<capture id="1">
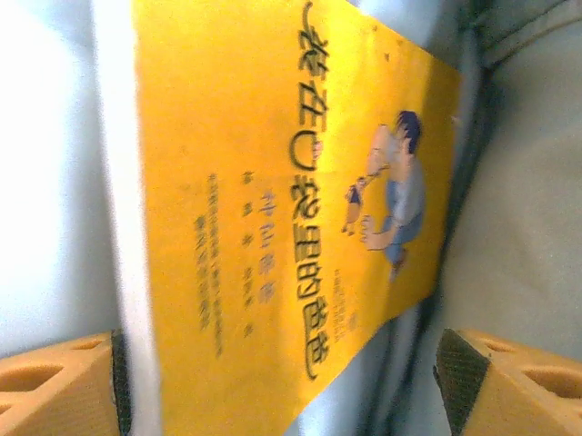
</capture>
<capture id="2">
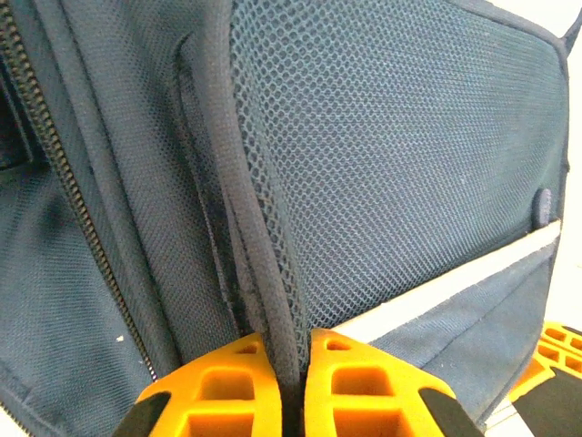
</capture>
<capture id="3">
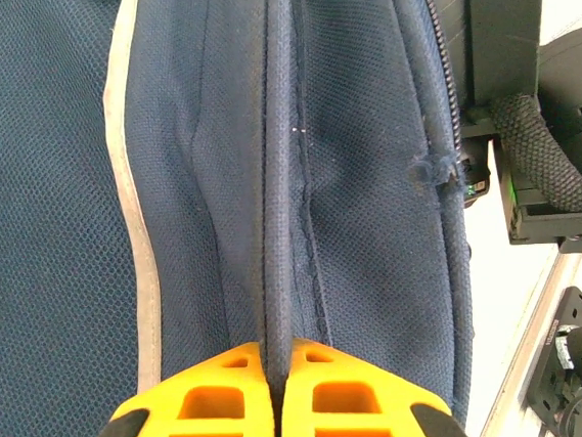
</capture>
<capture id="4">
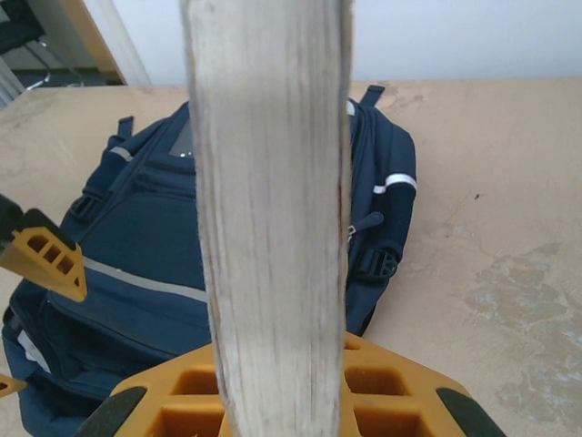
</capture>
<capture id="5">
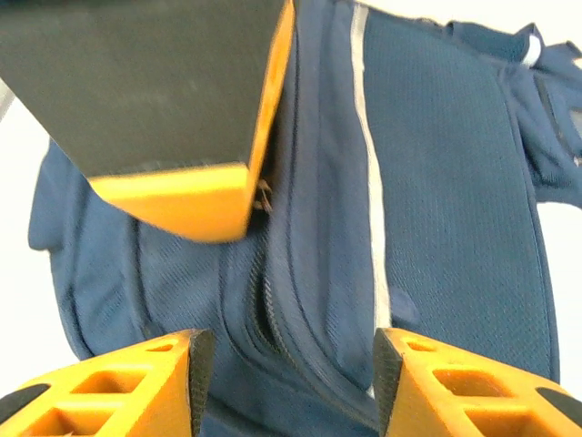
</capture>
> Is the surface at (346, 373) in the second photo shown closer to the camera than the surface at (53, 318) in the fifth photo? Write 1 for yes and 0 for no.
1
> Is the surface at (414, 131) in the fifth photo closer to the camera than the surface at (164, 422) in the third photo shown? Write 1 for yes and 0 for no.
0
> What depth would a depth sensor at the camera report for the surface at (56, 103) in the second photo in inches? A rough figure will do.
4 in
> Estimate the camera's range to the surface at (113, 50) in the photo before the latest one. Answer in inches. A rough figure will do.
27 in
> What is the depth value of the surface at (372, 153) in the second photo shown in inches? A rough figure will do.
4 in
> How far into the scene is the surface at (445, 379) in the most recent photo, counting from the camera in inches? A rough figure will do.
3 in
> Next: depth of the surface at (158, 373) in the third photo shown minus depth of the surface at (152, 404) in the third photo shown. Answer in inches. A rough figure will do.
2 in
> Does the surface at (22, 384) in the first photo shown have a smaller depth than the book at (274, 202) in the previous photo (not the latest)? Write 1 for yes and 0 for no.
0
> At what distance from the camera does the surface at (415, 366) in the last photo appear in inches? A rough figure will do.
3 in
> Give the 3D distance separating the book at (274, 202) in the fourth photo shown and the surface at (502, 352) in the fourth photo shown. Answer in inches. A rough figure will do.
13 in
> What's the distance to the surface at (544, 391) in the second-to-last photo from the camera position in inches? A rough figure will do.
11 in
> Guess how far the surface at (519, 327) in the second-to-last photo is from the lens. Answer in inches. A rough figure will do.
12 in
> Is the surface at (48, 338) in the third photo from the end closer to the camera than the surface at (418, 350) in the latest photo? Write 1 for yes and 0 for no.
0
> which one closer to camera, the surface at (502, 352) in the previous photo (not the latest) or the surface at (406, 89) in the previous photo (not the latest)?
The surface at (502, 352) in the previous photo (not the latest)
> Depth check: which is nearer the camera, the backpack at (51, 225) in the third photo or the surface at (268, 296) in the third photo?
The surface at (268, 296) in the third photo
